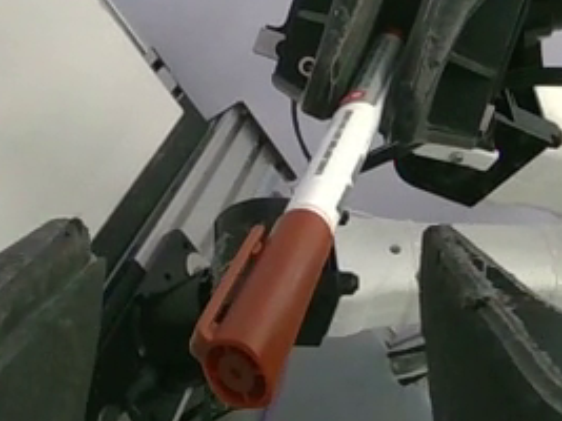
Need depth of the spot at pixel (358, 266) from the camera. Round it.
53 cm
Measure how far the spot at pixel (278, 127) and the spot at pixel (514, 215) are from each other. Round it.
25 cm
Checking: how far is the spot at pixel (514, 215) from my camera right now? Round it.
71 cm
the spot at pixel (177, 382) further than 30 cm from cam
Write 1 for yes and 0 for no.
1
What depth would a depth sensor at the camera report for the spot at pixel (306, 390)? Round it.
75 cm
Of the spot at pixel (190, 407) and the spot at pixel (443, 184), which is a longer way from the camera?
The spot at pixel (190, 407)
